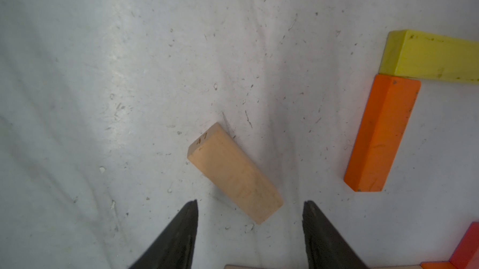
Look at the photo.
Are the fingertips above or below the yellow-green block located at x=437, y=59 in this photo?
Below
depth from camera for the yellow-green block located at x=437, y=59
~5 inches
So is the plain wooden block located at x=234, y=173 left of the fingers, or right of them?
Left
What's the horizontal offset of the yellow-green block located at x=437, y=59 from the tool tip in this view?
5 inches to the right
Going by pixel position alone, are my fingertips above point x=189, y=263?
Yes
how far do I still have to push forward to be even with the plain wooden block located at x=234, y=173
~1 inch
